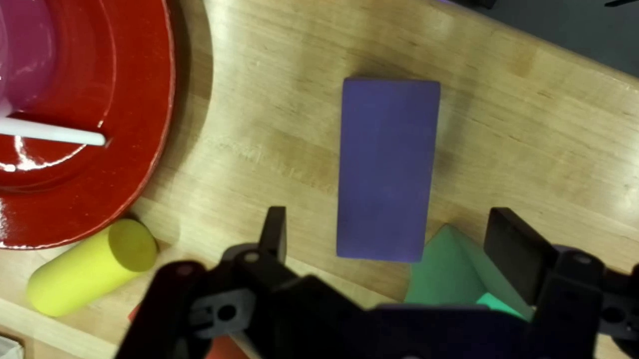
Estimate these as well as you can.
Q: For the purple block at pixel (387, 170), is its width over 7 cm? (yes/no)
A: No
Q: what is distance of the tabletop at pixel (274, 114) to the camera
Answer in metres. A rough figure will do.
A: Approx. 0.22 m
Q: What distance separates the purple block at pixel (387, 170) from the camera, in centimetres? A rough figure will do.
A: Approx. 15 cm
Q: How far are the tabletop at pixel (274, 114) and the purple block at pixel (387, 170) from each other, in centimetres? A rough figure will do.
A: Approx. 10 cm
